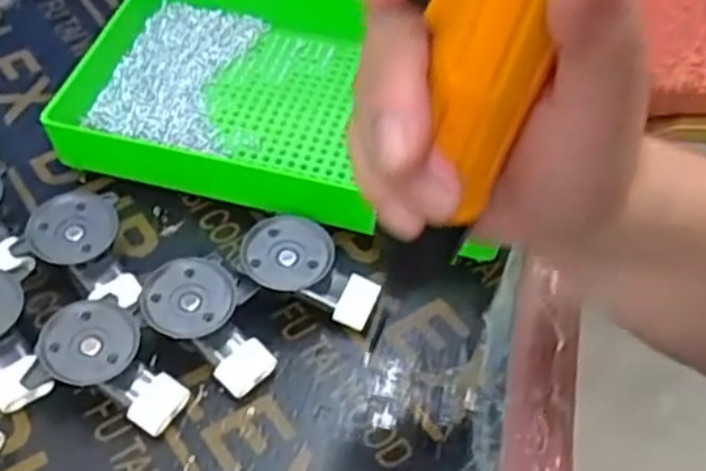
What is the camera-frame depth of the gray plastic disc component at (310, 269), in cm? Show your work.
Edges: (246, 234), (380, 302)
Real span across the view ≈ 7.2 cm
Span in the image = sqrt((380 - 246)^2 + (302 - 234)^2) = 150 px
Focal length ≈ 810 px
Distance from the camera = focal length * real span / span in the image = 810 * 7.2 / 150 = 38.9 cm
